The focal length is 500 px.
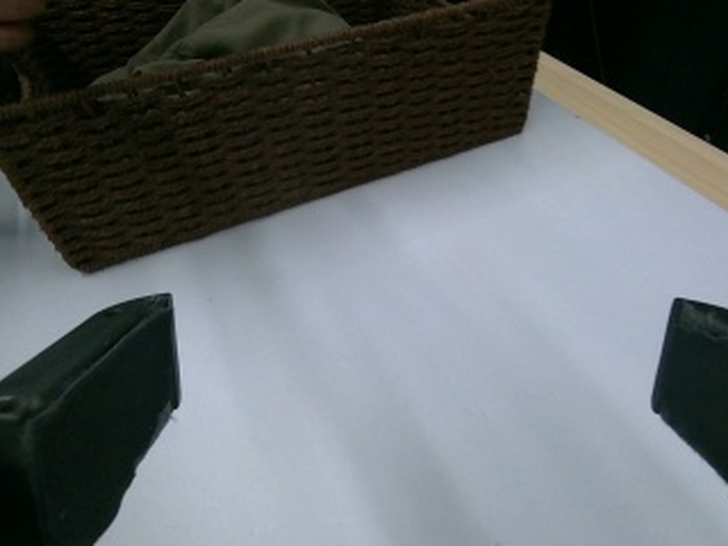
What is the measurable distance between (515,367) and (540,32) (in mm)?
259

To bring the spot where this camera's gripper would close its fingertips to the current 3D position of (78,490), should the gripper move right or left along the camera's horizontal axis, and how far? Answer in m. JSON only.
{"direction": "left", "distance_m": 0.045}

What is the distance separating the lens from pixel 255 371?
0.285 metres

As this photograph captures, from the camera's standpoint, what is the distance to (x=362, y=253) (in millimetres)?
344

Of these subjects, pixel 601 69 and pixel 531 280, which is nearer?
pixel 531 280

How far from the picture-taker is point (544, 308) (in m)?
0.302

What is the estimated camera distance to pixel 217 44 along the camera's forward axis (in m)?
0.459

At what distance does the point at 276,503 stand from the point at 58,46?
463 millimetres

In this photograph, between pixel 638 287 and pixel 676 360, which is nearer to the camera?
pixel 676 360

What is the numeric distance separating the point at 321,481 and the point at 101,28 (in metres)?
0.463

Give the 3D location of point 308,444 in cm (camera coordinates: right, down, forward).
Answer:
(-2.9, 8.8, 25.3)

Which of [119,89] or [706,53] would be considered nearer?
[119,89]

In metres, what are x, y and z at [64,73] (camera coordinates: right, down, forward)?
(-0.289, -0.193, 0.476)

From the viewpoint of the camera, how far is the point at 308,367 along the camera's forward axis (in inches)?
11.21

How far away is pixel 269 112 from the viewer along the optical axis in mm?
321

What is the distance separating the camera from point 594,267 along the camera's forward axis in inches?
12.72

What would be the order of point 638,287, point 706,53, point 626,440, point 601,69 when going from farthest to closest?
point 601,69, point 706,53, point 638,287, point 626,440

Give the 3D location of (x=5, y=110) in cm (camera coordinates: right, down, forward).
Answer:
(-18.8, -8.5, 25.8)

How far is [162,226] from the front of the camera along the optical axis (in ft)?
1.120

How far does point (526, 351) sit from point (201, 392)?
18.6cm

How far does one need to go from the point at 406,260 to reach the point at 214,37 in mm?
295

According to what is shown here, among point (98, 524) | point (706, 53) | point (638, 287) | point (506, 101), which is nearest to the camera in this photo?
point (98, 524)

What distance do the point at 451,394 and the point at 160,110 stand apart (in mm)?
234

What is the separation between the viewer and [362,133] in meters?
0.362

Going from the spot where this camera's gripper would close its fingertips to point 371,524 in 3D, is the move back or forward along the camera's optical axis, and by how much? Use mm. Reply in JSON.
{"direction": "forward", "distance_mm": 112}

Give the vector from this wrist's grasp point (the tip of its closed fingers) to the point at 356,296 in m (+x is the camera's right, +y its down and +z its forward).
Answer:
(-0.014, 0.009, 0.206)

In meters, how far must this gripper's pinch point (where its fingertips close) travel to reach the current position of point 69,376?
0.069
